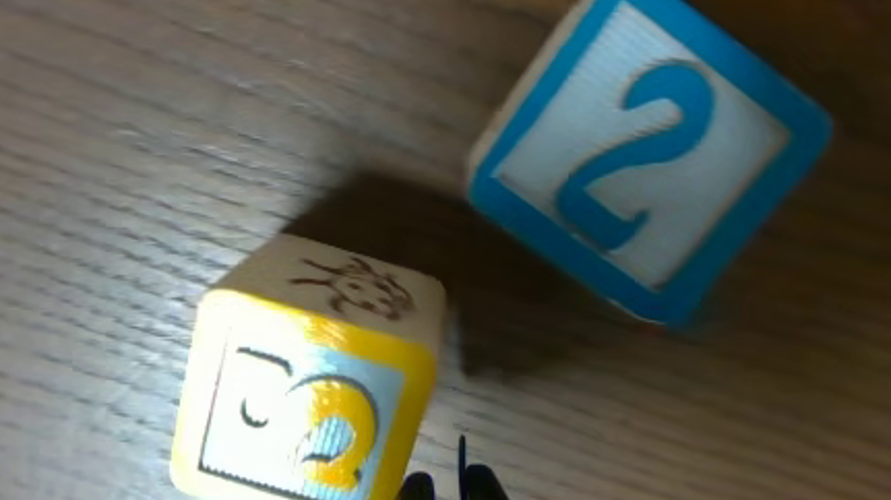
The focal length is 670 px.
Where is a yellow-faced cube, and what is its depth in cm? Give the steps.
Location: (309, 379)
Edges: (191, 351), (423, 414)
Span in the image = sqrt((423 - 191)^2 + (414 - 351)^2) = 240 px
Actual span ≈ 3.0 cm
Depth = focal length * actual span / span in the image = 670 * 3.0 / 240 = 8.4 cm
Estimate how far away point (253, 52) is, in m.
0.101
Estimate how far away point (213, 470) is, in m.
0.087
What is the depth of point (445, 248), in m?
0.108
